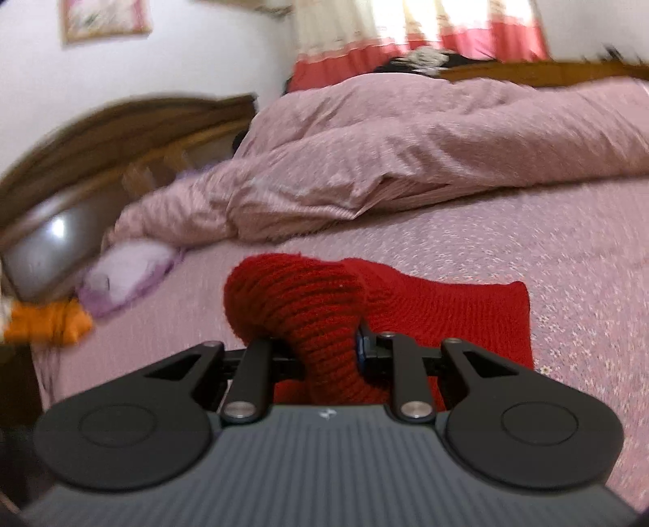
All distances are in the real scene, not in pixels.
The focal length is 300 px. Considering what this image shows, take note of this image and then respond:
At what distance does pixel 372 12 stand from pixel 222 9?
128.9 centimetres

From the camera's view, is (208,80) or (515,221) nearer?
(515,221)

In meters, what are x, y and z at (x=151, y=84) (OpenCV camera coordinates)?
(-0.962, -0.908, 1.253)

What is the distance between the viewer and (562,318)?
0.24 meters

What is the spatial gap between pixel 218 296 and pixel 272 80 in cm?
230.5

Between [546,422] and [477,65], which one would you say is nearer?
[546,422]

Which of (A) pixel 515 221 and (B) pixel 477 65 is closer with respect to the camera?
(A) pixel 515 221

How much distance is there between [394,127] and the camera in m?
0.60

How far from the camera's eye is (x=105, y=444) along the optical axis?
3.6 centimetres

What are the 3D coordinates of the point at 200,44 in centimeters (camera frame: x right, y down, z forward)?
(-84.4, -136.8, 152.4)

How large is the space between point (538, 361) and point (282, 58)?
2.91m

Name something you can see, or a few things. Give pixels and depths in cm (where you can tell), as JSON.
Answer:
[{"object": "red knit", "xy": [301, 307], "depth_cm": 9.5}, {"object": "cloth", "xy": [454, 311]}, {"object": "wooden headboard", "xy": [101, 133], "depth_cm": 99.5}]

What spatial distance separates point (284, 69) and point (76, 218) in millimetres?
2244

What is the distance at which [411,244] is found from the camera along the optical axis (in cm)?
48.6

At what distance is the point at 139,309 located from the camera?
0.56 metres

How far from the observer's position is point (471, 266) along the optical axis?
1.253 ft

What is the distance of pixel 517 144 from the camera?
46.3 centimetres

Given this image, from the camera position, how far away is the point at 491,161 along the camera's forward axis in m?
0.50
